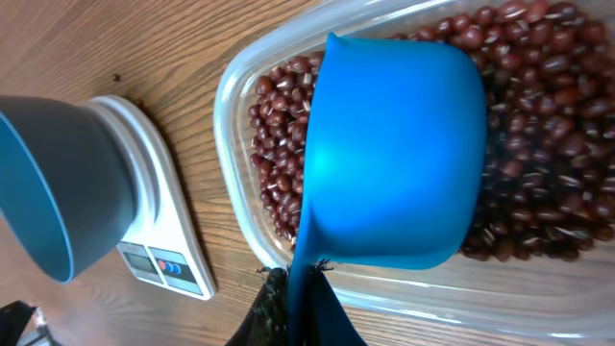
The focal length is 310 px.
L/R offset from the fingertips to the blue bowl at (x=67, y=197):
left 16.7 cm
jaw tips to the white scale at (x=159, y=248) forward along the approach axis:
19.1 cm
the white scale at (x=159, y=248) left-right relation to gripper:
left
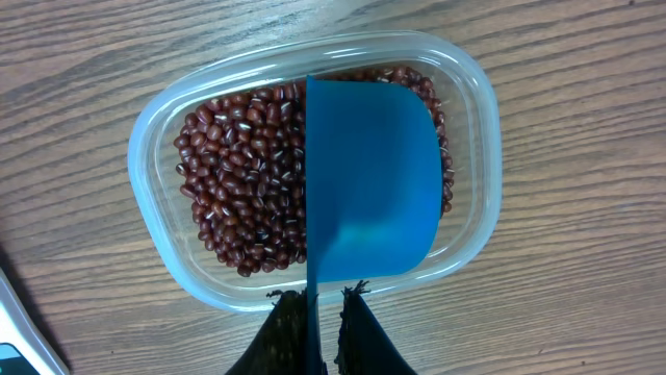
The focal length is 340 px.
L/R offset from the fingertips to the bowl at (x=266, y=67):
left 2.4 cm
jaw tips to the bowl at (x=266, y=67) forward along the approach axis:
6.2 cm
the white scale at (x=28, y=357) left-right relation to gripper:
left
